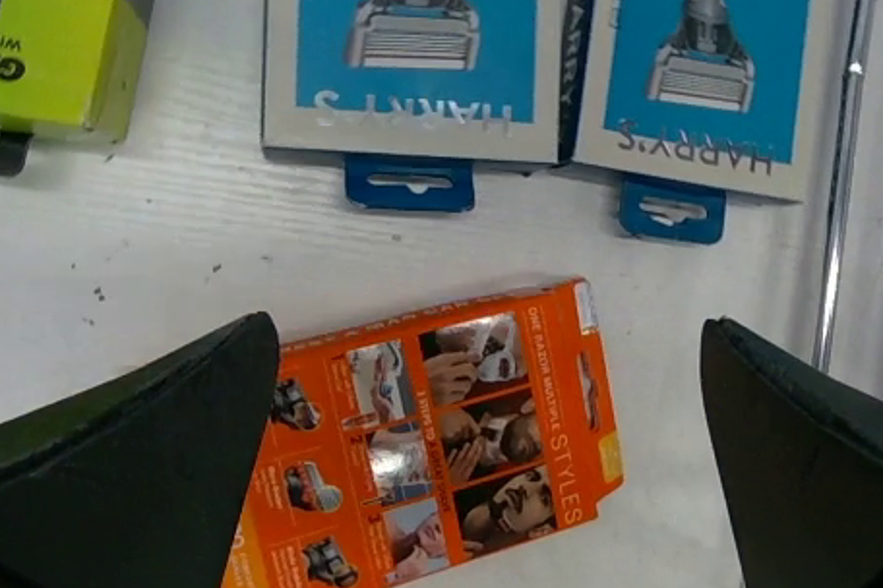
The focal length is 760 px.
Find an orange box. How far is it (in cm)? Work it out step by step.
Position in the image: (436, 438)
Edges: (353, 330), (434, 572)
Size in the image = √((434 - 353)² + (572 - 330)²) = 255 px
Real size ≈ 10.0 cm
Distance from the camera = focal length × real size / size in the image = 760 × 10.0 / 255 = 29.8 cm
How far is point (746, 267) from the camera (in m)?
0.36
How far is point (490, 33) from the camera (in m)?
0.29
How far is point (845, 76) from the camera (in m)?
0.37
